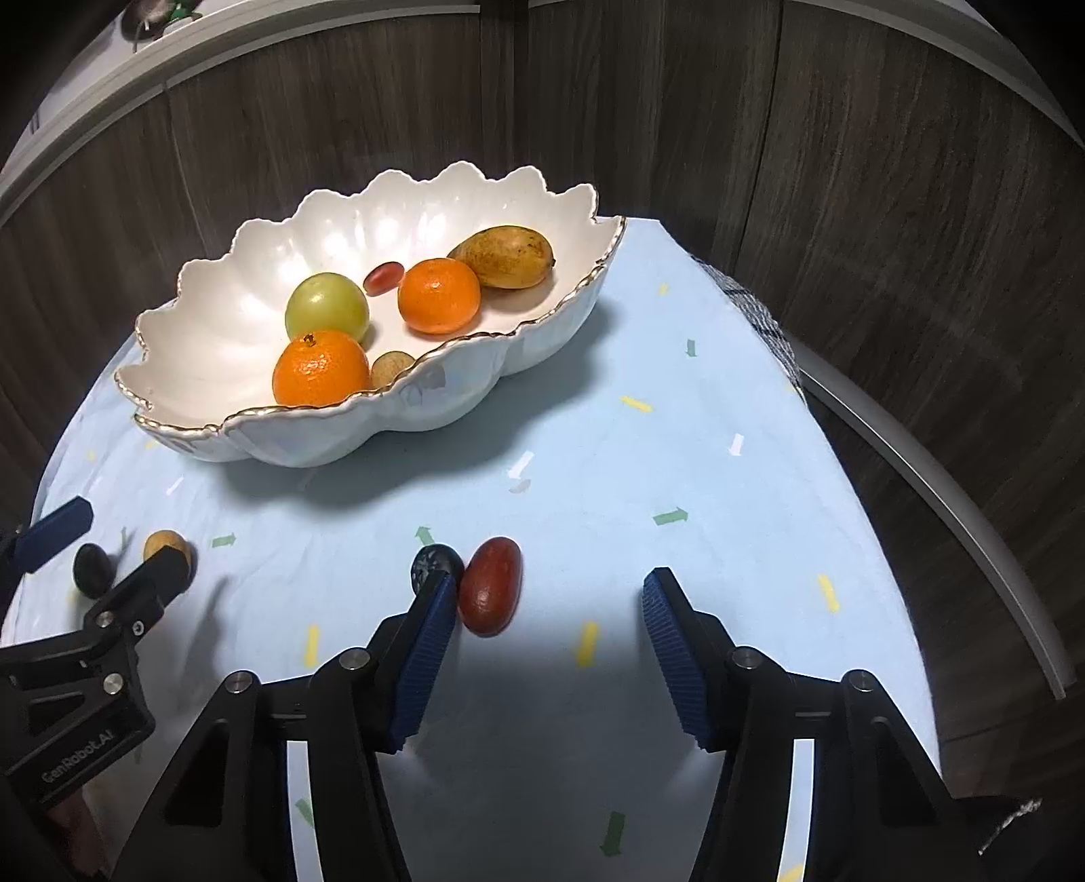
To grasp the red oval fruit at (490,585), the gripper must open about 2.0 cm.
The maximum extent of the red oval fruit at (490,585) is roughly 3.4 cm.
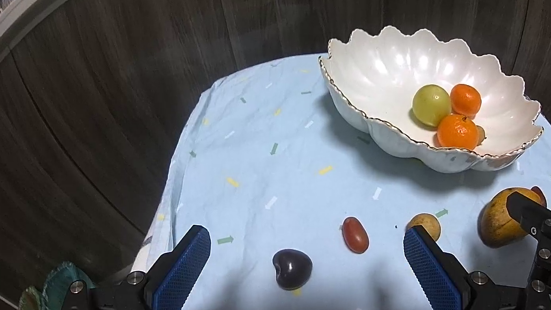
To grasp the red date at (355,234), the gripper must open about 1.9 cm.
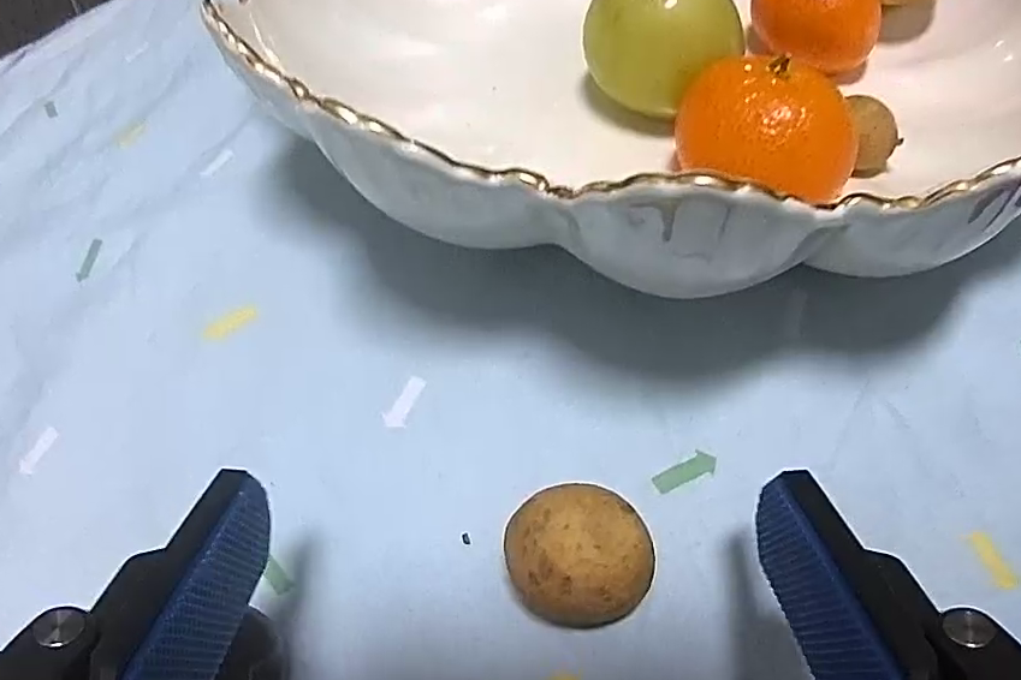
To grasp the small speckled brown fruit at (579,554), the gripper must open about 2.7 cm.
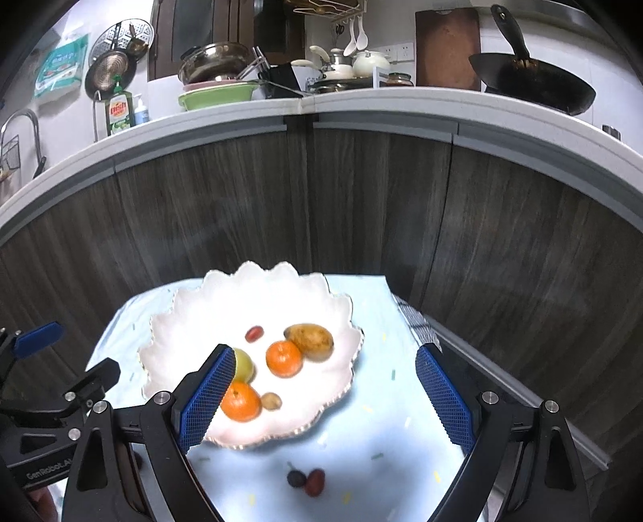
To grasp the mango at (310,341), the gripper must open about 4.2 cm.
